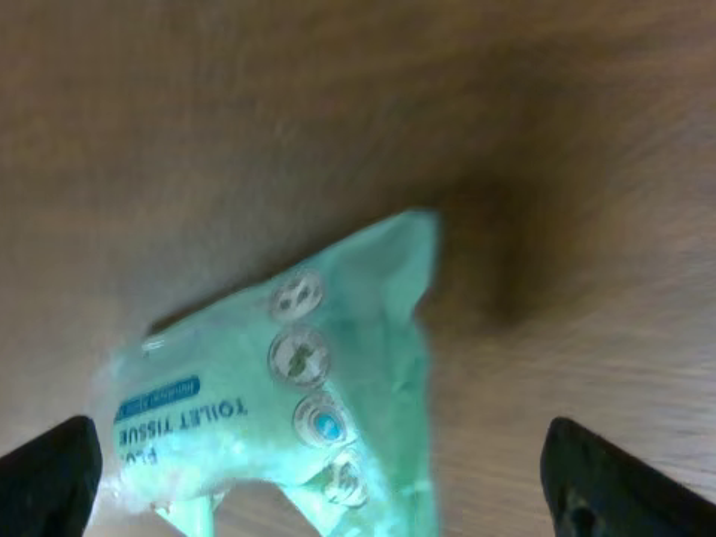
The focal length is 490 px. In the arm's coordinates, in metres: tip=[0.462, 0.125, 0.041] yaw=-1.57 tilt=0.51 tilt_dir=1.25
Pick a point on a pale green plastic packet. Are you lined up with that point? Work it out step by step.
Pale green plastic packet: at (270, 394)
Spot straight below the gripper: (341, 412)
Offset right in the image ≈ -0.017 m
Offset up in the image ≈ 0.001 m
Image right, in the arm's axes = (cos(yaw), sin(yaw)) = (cos(-1.57), sin(-1.57)) = (0.001, -1.000)
Image up, in the arm's axes = (-sin(yaw), cos(yaw)) = (1.000, 0.001)
Move = offset right * image right + offset up * image up = -0.017 * (0.001, -1.000) + 0.001 * (1.000, 0.001) = (0.001, 0.017) m
New position = tip + move = (0.462, 0.125) + (0.001, 0.017) = (0.463, 0.142) m
Distance to move = sqrt(0.001^2 + 0.017^2) = 0.017 m
Lined up (within 0.02 m)? 0.017 < 0.02, so yes
